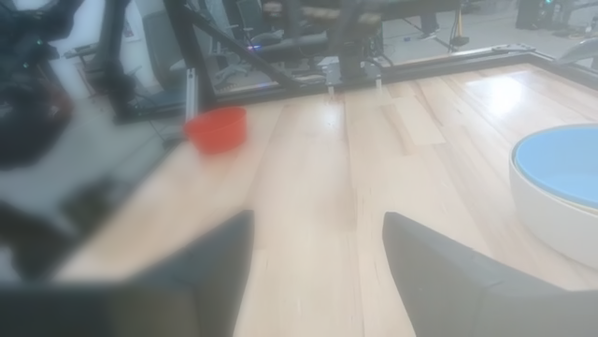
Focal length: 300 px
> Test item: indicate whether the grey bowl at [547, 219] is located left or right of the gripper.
right
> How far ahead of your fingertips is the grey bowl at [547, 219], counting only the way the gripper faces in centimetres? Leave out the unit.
10.7
